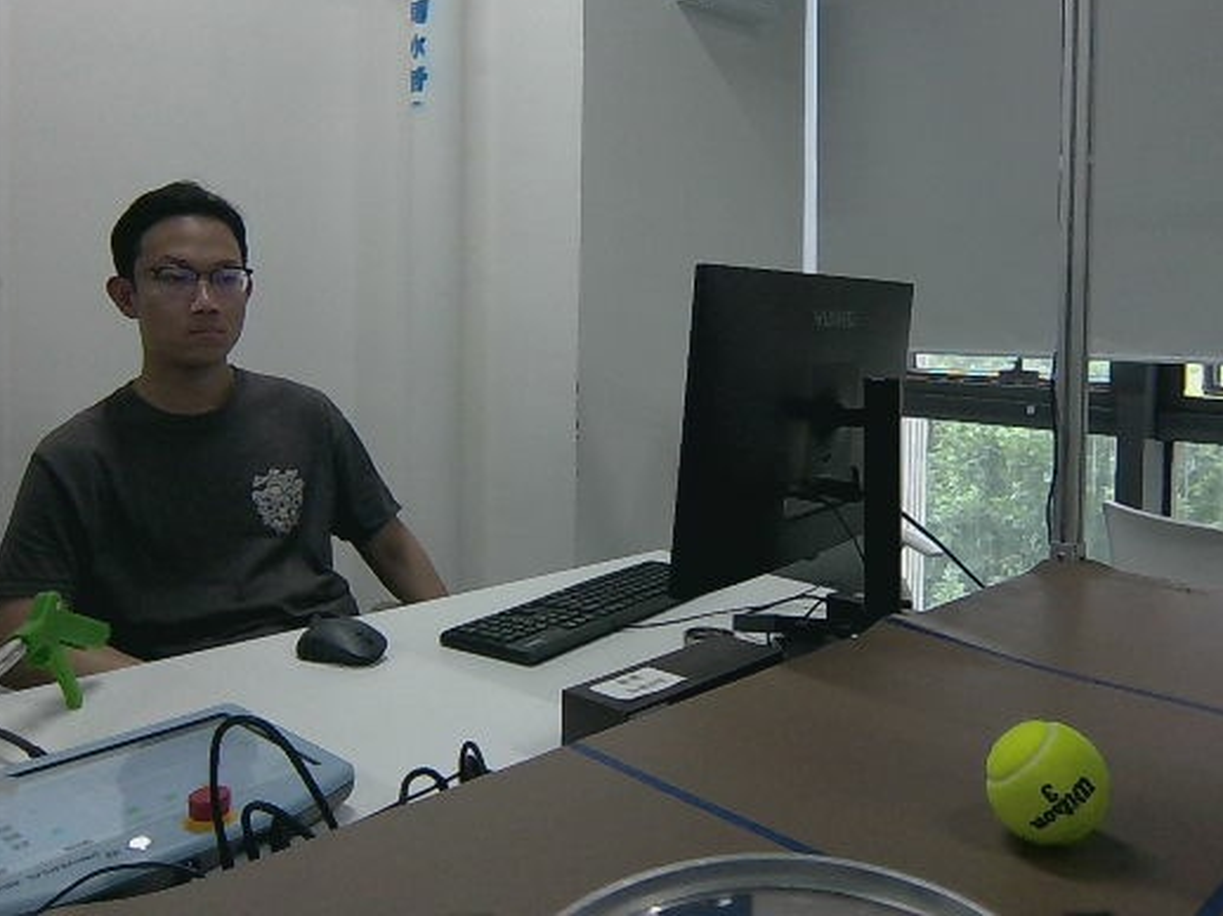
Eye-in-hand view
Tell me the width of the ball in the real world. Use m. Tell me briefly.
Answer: It measures about 0.066m.
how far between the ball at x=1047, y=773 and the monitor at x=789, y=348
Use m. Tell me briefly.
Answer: About 0.586m.
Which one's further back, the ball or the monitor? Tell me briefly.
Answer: That would be the monitor.
